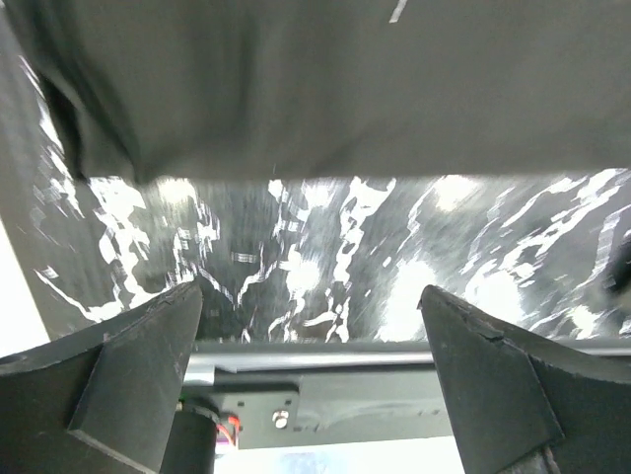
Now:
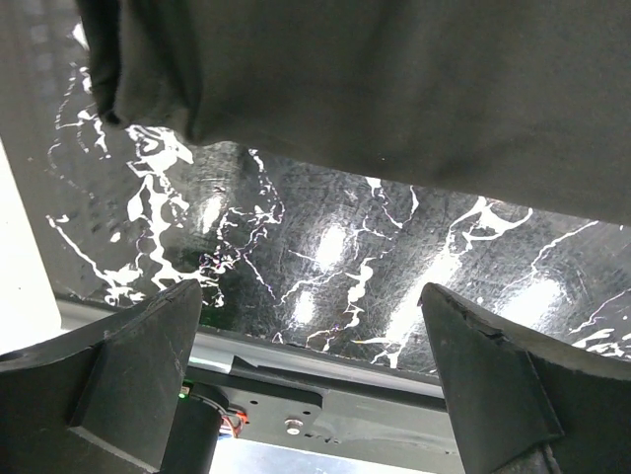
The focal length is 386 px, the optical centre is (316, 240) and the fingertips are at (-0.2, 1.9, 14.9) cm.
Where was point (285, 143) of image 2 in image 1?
[206, 169]
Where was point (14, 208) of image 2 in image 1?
[11, 274]
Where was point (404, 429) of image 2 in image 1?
[377, 399]
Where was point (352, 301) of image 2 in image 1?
[293, 290]
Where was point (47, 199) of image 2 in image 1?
[38, 260]
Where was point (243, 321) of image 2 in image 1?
[213, 328]
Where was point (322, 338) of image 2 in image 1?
[280, 327]
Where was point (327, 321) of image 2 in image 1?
[279, 311]
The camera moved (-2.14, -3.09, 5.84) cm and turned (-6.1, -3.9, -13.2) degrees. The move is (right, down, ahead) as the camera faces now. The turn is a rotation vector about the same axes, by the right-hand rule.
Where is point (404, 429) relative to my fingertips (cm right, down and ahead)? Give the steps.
Match in image 1: (377, 399)
Lens distortion: small
Corrected for the turn = (377, 399) rotated by (6.1, 3.9, 13.2) degrees = (369, 367)
Parallax in y = 367 - 429 = -62 px
Pixels from centre = 367 - 240 = 127 px
Depth = (focal length · move down - pixels from centre · move ahead) / parallax = (386 · (-3.09) - 127 · 5.84) / (-62) = (-1192.74 - 741.68) / (-62) = -1934.42 / (-62) = 31.2 cm
Right of the camera = (x - centre x) · depth / focal length = (404 - 316) · 31.2 / 386 = 7.1 cm
Down from the camera = (y - centre y) · depth / focal length = (429 - 240) · 31.2 / 386 = 15.3 cm
Offset = (right, down, depth) - fingertips = (7.1, 15.3, 31.2) - (-0.2, 1.9, 14.9) = (7.3, 13.4, 16.3) cm
Between the fingers? no
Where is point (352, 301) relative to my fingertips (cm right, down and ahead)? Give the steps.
Match in image 1: (293, 290)
Lens distortion: small
Corrected for the turn = (293, 290) rotated by (6.1, 3.9, 13.2) degrees = (313, 245)
Parallax in y = 245 - 301 = -56 px
Pixels from centre = 245 - 240 = 5 px
Depth = (focal length · move down - pixels from centre · move ahead) / parallax = (386 · (-3.09) - 5 · 5.84) / (-56) = (-1192.74 - 29.2) / (-56) = -1221.94 / (-56) = 21.8 cm
Right of the camera = (x - centre x) · depth / focal length = (352 - 316) · 21.8 / 386 = 2.0 cm
Down from the camera = (y - centre y) · depth / focal length = (301 - 240) · 21.8 / 386 = 3.4 cm
Offset = (right, down, depth) - fingertips = (2.0, 3.4, 21.8) - (-0.2, 1.9, 14.9) = (2.2, 1.5, 6.9) cm
Between the fingers? no
